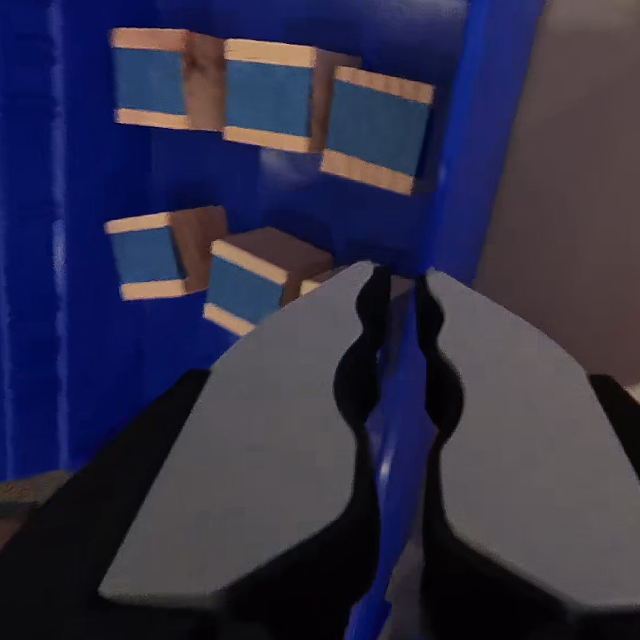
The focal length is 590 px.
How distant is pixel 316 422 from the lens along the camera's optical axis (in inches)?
3.36

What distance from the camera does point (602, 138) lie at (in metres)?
0.21

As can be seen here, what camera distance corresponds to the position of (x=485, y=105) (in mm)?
162

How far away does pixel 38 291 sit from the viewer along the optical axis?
307 millimetres

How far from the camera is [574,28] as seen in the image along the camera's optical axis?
0.21 metres

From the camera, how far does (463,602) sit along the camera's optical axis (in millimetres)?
70

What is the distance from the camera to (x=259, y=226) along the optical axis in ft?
0.99

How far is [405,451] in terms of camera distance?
0.20 metres

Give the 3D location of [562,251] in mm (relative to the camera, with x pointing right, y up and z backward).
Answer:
(100, 28, -228)

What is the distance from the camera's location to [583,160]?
0.705 ft
